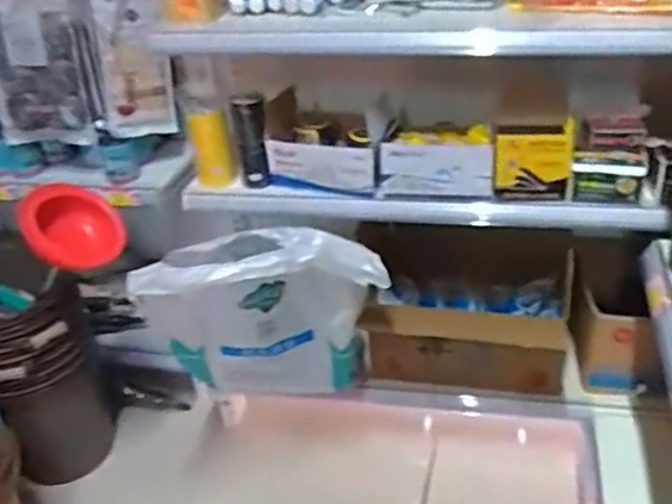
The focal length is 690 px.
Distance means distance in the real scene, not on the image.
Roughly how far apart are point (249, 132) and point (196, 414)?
0.746 metres

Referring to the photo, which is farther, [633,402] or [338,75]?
[338,75]

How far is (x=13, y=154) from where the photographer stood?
1.496 m

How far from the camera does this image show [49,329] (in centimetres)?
132.1

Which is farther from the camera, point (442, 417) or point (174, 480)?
point (174, 480)

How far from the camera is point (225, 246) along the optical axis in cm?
114.4

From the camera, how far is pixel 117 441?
161.6 cm

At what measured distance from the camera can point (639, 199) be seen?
1132 mm

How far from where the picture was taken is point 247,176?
1.340m

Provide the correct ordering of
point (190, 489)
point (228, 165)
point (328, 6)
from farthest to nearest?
point (190, 489) > point (228, 165) > point (328, 6)

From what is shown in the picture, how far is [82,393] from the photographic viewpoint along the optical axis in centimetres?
160.7

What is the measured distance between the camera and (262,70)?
1.545 metres

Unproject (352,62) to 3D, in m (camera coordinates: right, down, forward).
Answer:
(0.037, -0.431, 1.577)

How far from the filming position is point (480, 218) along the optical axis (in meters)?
1.220

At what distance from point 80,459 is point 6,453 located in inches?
16.37

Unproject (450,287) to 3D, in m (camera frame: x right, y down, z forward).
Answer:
(0.291, 0.090, 1.739)

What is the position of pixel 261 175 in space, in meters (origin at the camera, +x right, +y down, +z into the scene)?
(-0.140, -0.145, 1.325)

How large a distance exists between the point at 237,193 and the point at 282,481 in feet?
2.257

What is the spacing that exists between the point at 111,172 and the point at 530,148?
885mm

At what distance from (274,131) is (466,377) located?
0.624 meters

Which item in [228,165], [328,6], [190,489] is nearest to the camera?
[328,6]

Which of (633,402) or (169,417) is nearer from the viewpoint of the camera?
(633,402)

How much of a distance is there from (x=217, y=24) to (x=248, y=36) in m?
0.059
